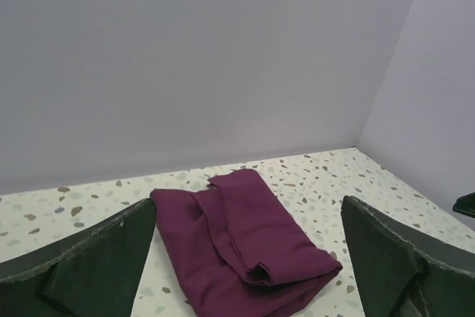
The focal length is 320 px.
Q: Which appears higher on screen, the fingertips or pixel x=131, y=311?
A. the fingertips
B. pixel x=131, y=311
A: A.
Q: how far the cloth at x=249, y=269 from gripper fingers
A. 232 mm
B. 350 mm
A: B.
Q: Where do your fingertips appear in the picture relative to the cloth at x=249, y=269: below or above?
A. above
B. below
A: A.
